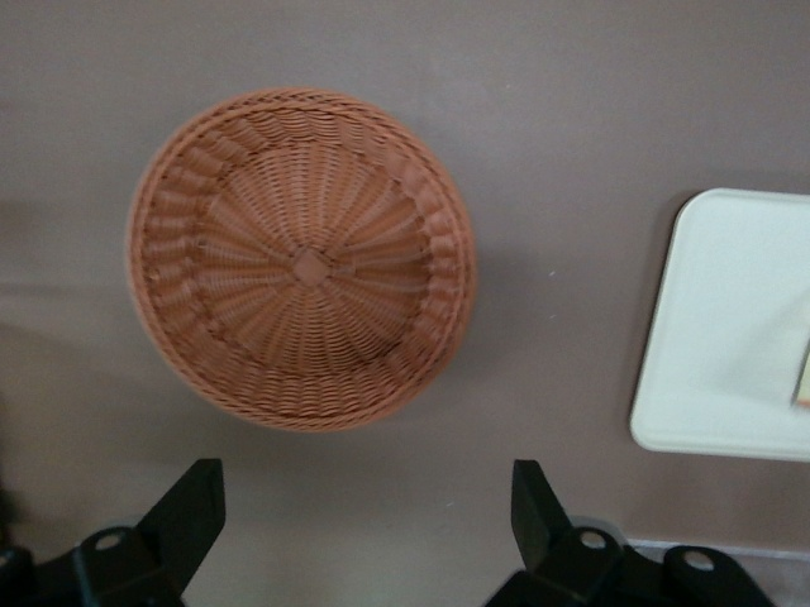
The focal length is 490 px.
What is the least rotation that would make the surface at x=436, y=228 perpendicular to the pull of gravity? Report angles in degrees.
56 deg
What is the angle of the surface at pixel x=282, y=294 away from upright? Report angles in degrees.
86 deg
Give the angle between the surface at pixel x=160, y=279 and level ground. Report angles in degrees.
58 deg
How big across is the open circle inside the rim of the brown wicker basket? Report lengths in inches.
10.7 inches
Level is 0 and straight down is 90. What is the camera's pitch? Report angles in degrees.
75 deg
